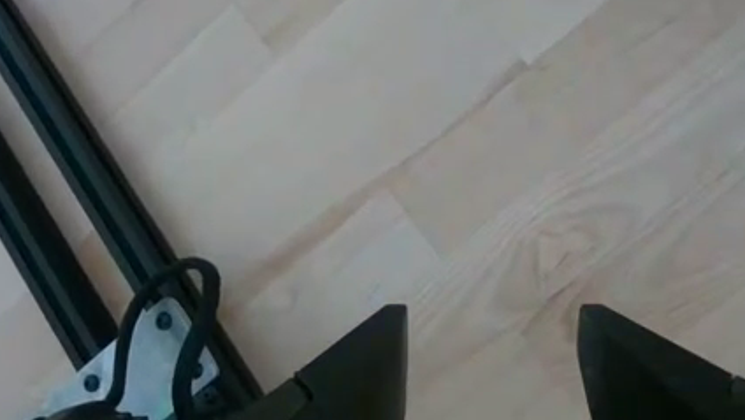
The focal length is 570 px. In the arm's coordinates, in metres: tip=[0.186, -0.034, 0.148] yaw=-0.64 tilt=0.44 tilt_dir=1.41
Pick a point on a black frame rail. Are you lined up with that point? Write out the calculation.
Black frame rail: at (41, 234)
Where the gripper would land: (542, 288)
Offset right in the picture ≈ -0.278 m
Offset up in the picture ≈ 0.028 m
Picture right, in the arm's axes = (cos(yaw), sin(yaw)) = (cos(-0.64), sin(-0.64)) = (0.802, -0.597)
Picture up, in the arm's axes = (-sin(yaw), cos(yaw)) = (0.597, 0.802)
Move = offset right * picture right + offset up * picture up = -0.278 * (0.802, -0.597) + 0.028 * (0.597, 0.802) = (-0.206, 0.188) m
Target = tip + move = (0.186, -0.034) + (-0.206, 0.188) = (-0.020, 0.154) m
Distance to move = sqrt((-0.206)^2 + 0.188^2) = 0.279 m
Lined up (within 0.02 m)? 0.279 >= 0.02, so no
